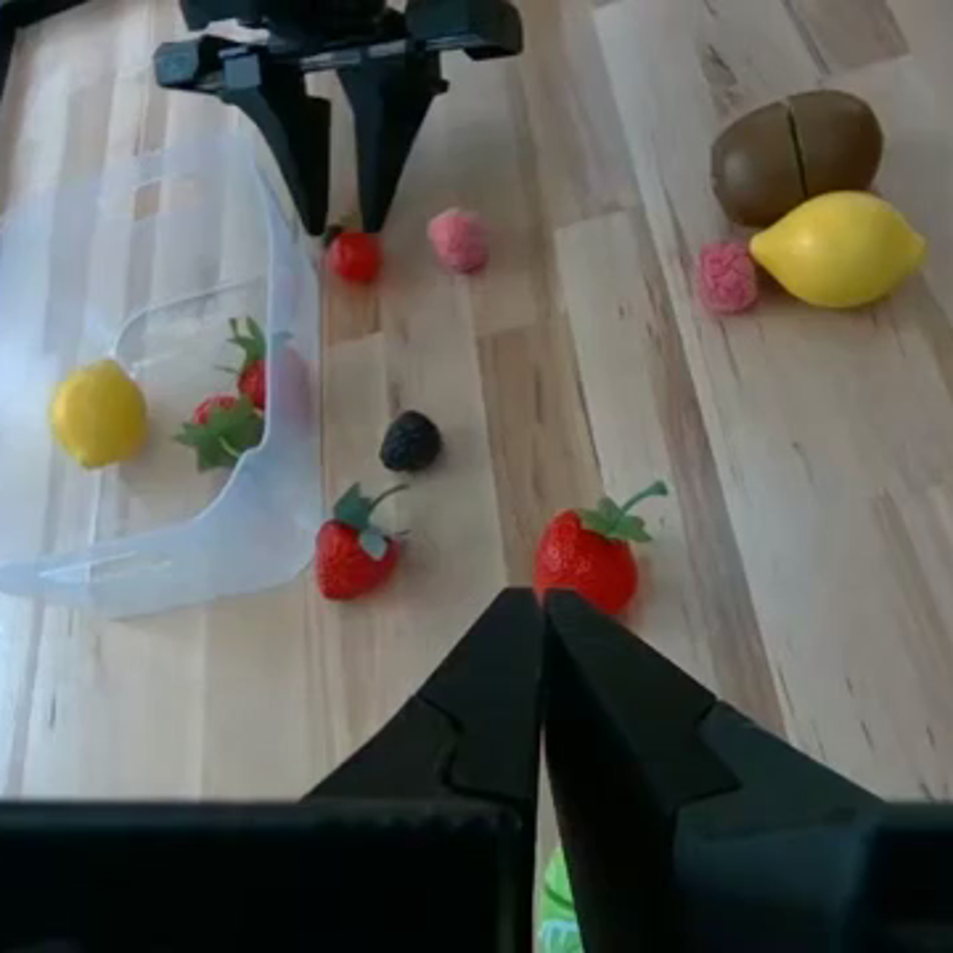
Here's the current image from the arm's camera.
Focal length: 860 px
Q: Is the strawberry at pixel <231, 408> sitting left or right of the fingertips?
A: left
